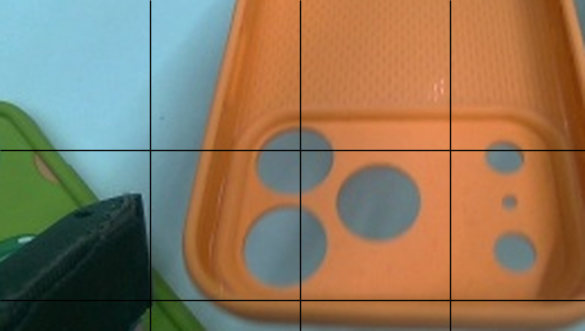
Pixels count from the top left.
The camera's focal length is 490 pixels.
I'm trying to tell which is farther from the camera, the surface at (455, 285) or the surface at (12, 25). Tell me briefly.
The more distant is the surface at (12, 25).
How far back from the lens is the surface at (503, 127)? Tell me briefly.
Estimated at 10.2 cm.
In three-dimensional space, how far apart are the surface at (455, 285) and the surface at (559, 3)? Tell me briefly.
I get 7.3 cm.
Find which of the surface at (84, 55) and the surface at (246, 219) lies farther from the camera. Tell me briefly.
The surface at (84, 55), it's more distant.
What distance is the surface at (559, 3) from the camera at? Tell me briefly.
Maybe 11.2 cm.
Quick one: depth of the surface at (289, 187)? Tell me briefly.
Approximately 19.1 cm.
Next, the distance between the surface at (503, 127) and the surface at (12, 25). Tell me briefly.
That's roughly 21.7 cm.
